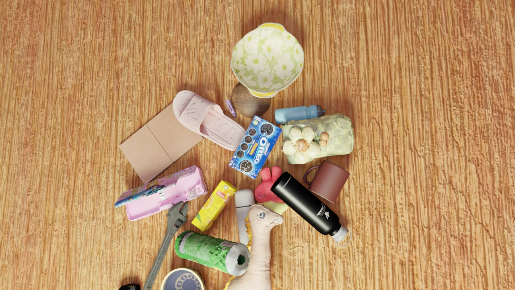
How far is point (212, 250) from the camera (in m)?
0.844
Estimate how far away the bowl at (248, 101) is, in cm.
100.2
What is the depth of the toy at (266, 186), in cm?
94.6
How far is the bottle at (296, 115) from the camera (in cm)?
96.5
